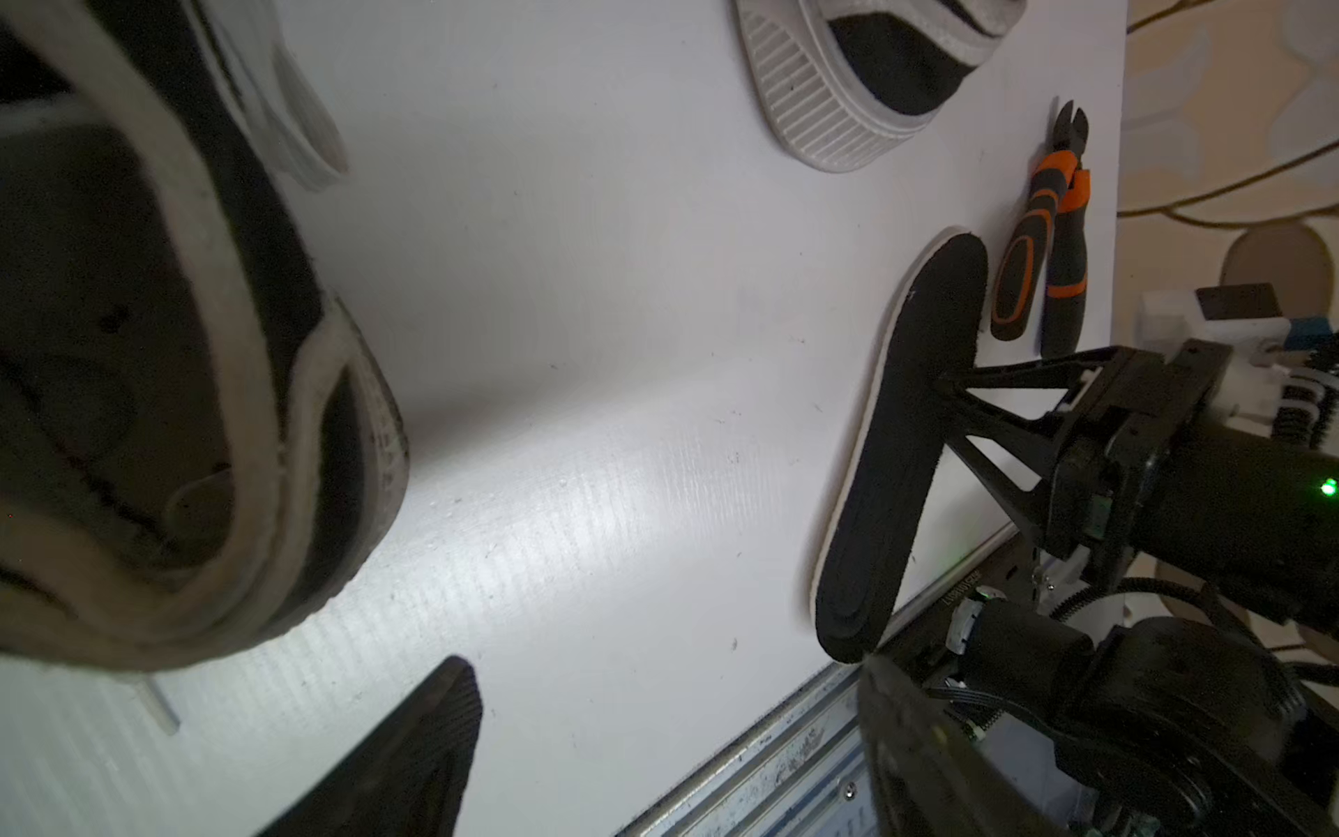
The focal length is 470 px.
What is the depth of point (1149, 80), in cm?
38.9
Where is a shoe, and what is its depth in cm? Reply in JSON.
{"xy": [206, 455], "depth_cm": 11.0}
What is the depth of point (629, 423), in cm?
18.4
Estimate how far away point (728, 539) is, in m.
0.216
